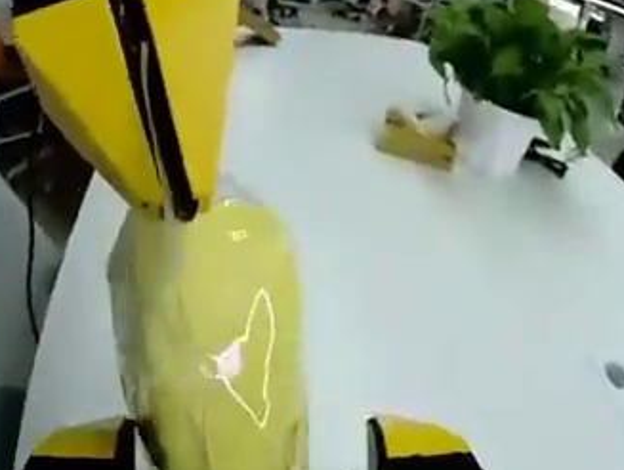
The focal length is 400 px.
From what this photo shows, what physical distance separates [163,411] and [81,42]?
0.070m

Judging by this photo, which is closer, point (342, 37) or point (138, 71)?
point (138, 71)

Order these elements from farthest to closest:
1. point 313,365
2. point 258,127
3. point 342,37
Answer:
point 342,37, point 258,127, point 313,365

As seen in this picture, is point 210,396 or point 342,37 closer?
point 210,396

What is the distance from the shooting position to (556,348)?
0.376 metres

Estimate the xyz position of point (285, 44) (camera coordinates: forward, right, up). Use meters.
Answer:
(1.290, -0.075, 0.659)

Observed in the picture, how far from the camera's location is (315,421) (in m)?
0.291

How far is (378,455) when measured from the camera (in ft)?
0.285

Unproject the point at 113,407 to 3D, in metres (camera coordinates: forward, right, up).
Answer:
(0.267, -0.151, -0.136)

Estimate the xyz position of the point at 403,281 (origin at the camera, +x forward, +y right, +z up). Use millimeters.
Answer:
(429, 100, -50)

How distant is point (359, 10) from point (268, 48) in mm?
4379

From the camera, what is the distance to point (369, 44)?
1475mm

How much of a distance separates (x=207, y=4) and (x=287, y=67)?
1.055 metres

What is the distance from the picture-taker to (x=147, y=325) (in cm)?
6.6

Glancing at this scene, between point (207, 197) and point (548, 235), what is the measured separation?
2.041 ft

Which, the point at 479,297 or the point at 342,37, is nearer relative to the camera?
the point at 479,297

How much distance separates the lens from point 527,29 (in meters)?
0.500

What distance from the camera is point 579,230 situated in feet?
1.906

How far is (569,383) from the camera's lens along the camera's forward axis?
341mm

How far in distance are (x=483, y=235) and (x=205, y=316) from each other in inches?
20.53

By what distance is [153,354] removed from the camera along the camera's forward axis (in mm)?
65

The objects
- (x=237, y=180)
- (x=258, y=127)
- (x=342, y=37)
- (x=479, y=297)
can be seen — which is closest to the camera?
(x=479, y=297)

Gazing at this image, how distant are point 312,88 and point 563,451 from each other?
861 millimetres
